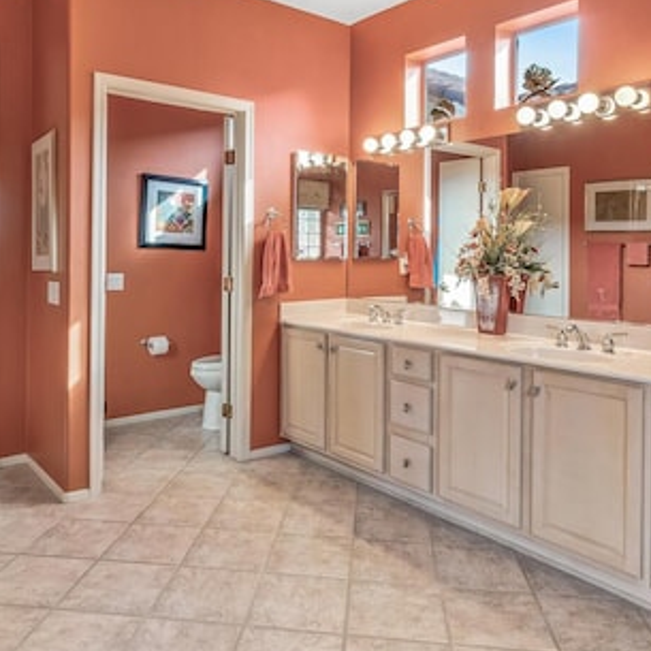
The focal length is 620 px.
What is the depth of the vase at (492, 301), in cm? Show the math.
Edges: (492, 274), (492, 335)
True size: about 30.4 cm
Apparent size = 335 - 274 = 61 px
Distance from the camera = focal length * true size / apparent size = 620 * 30.4 / 61 = 309.0 cm
